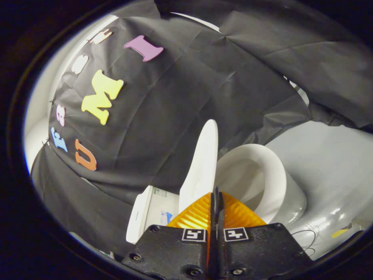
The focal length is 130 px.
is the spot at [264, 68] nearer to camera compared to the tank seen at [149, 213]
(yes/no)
No.
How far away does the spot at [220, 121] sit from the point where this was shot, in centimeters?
93.9 centimeters.
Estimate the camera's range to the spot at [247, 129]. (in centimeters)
95.6 centimeters.
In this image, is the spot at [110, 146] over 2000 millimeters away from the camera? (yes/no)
No.
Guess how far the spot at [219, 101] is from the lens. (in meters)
0.863 meters.
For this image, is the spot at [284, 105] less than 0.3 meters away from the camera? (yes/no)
No.
